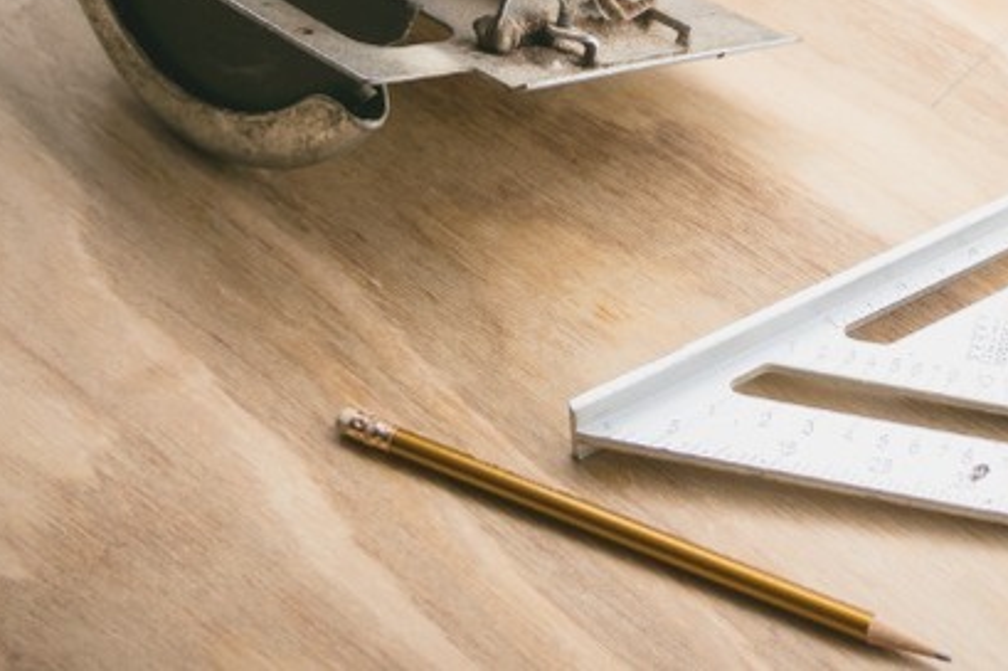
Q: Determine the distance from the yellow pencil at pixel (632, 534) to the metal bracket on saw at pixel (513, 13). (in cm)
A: 13.7 cm
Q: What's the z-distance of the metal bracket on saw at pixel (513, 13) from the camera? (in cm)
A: 70.6 cm
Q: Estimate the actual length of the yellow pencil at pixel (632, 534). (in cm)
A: 16.5 cm
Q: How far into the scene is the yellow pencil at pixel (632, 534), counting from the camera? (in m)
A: 0.684 m
